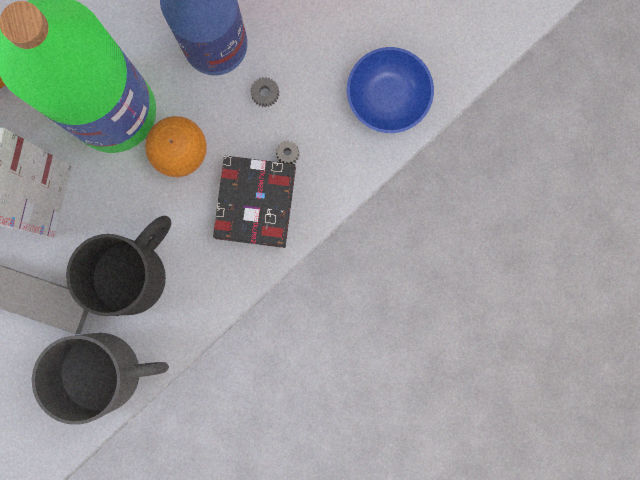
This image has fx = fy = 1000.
Depth estimate for the mug seen at 118,272, please.
Answer:
99.2 centimetres.
Quick check: how far is the bowl seen at 390,90 from the bottle seen at 74,73?
Answer:
36.0 centimetres.
Tell me the distance from the viewpoint to the gear seen at 264,85.
Answer:
99.5 centimetres.
